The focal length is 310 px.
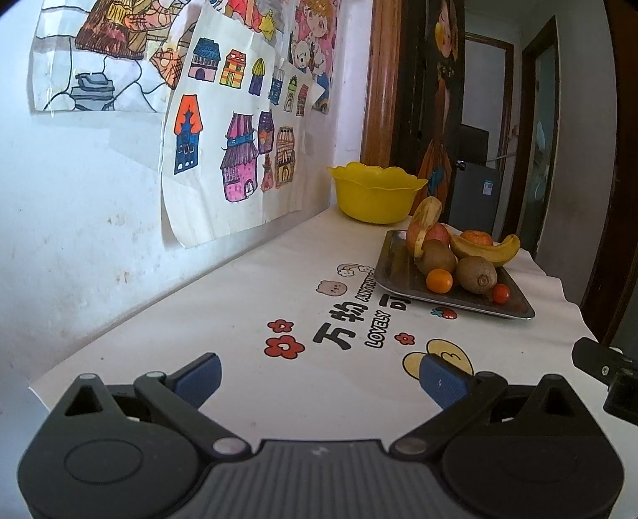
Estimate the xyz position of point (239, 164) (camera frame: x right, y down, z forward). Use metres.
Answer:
(-0.100, -0.121, 0.371)

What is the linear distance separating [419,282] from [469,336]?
0.122 meters

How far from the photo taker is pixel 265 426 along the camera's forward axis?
15.7 cm

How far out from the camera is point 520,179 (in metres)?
2.078

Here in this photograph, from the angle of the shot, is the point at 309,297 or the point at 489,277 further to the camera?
the point at 489,277

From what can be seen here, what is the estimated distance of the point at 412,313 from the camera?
0.303 m

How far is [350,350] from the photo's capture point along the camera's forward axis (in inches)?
9.31

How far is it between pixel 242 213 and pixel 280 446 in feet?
1.185

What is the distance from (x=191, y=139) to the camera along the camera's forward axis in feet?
0.909

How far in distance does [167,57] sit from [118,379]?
265mm

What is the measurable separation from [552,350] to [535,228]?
240.9cm

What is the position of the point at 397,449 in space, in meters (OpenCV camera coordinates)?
(0.017, 0.040, 0.055)

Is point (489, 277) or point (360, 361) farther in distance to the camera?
point (489, 277)

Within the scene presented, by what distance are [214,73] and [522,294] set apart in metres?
0.456

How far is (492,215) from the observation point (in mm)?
1920

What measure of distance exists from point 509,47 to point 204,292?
116.73 inches

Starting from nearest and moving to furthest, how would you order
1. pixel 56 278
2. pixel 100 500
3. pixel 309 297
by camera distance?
pixel 100 500 < pixel 56 278 < pixel 309 297

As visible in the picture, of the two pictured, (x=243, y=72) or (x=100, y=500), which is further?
(x=243, y=72)

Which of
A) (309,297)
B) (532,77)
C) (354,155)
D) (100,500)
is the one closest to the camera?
(100,500)

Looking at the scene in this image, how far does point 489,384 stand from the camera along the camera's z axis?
79mm

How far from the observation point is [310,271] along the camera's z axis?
383mm

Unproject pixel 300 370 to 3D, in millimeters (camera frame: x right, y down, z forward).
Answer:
(-13, 78, 208)

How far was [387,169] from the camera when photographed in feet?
2.434
